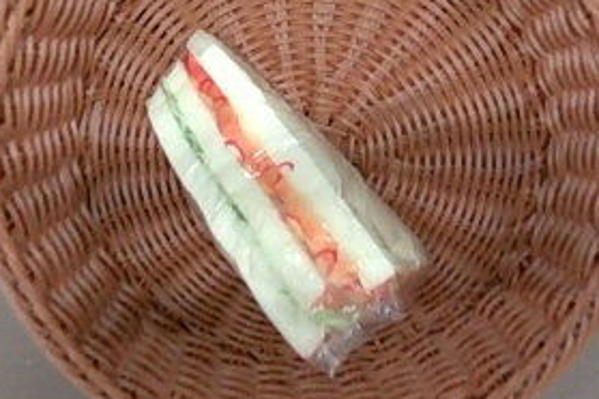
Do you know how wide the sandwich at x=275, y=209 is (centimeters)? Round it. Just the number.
6
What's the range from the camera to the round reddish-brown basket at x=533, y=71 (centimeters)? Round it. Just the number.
39
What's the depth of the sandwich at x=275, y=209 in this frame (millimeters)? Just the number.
313
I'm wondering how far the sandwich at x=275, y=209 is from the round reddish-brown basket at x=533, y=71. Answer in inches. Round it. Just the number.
6
